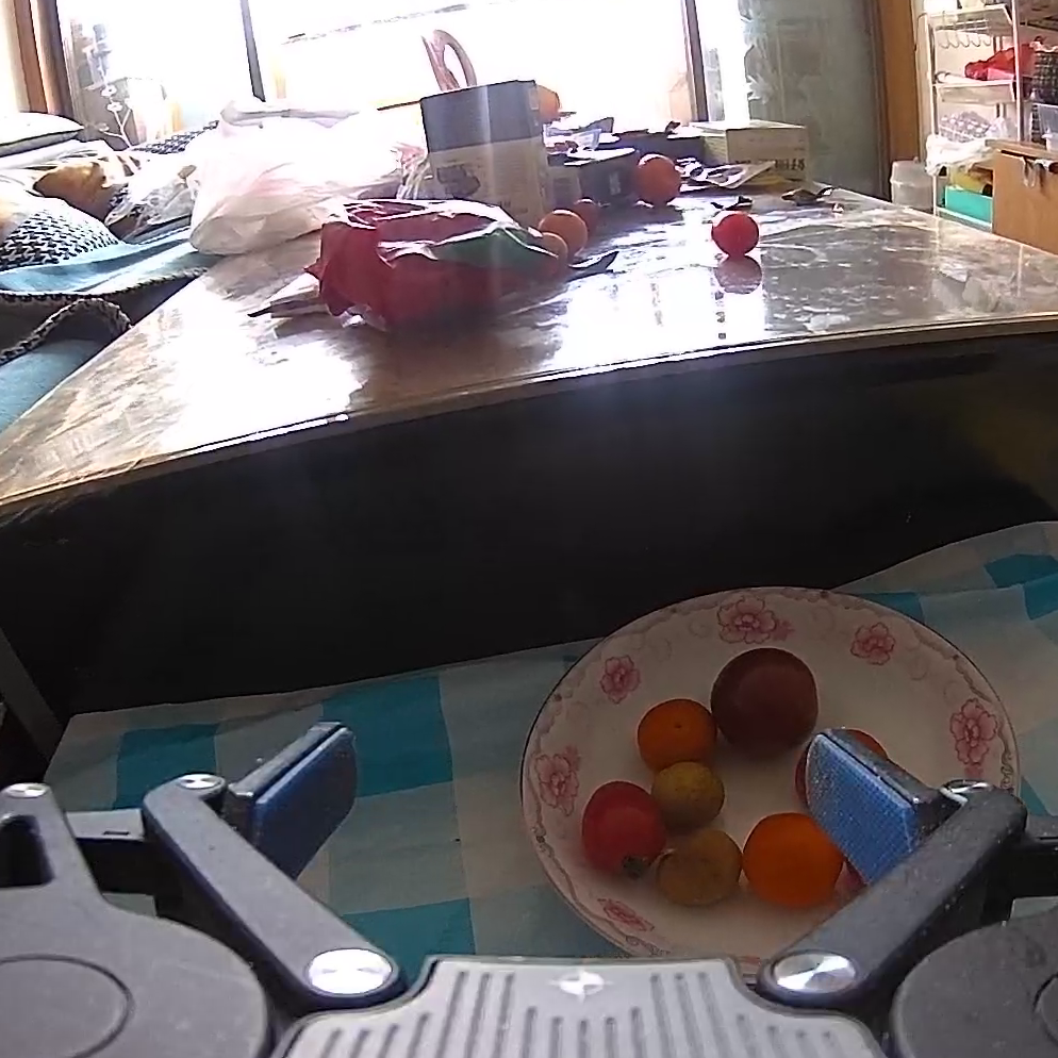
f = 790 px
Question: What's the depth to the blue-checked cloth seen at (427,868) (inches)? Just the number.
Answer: 11.2

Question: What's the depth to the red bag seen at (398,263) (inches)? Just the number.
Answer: 12.9

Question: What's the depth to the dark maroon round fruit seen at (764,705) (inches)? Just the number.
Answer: 11.2

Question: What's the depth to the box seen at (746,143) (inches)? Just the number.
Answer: 28.5

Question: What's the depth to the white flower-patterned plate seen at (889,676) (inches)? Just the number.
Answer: 12.1

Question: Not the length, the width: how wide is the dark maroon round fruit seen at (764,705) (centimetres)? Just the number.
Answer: 4.0

